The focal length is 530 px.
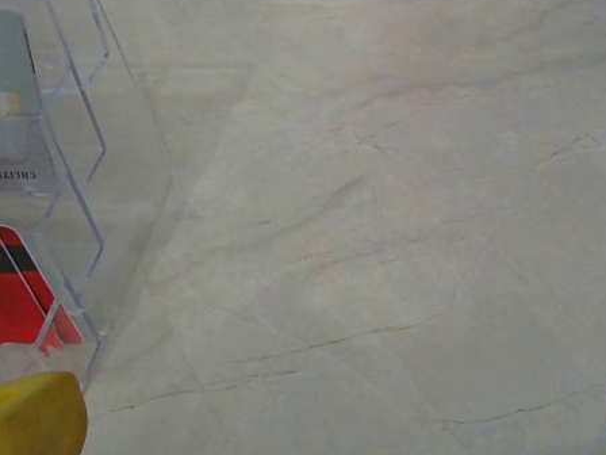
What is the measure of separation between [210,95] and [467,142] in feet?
0.428

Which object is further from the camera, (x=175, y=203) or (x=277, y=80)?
(x=277, y=80)

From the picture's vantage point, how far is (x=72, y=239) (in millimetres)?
198

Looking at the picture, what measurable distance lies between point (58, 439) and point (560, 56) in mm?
270

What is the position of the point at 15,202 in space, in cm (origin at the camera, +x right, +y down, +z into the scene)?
(-8.8, -0.8, 16.9)

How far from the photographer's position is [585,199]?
0.202 m

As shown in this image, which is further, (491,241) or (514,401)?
(491,241)

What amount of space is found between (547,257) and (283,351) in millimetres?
100

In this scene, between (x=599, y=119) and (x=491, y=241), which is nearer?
(x=491, y=241)

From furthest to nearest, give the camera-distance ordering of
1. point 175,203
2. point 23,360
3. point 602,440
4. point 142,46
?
point 142,46, point 175,203, point 23,360, point 602,440

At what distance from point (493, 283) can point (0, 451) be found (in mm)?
152

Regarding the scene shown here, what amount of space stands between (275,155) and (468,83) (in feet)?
0.337

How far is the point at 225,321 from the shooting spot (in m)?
0.189

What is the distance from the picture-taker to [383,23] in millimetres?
296

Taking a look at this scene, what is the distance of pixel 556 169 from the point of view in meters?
0.212

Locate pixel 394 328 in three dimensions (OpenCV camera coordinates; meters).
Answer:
(0.031, 0.034, 0.179)

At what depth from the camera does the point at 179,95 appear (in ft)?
0.901

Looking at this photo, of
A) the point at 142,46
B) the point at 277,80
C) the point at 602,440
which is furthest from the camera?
the point at 142,46

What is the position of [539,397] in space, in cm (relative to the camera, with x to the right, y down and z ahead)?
(7.1, 5.1, 15.8)

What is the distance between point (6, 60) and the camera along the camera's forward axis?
0.160 metres

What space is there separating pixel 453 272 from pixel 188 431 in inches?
4.02

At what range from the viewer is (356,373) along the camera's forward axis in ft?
0.562

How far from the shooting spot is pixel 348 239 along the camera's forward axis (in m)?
0.204
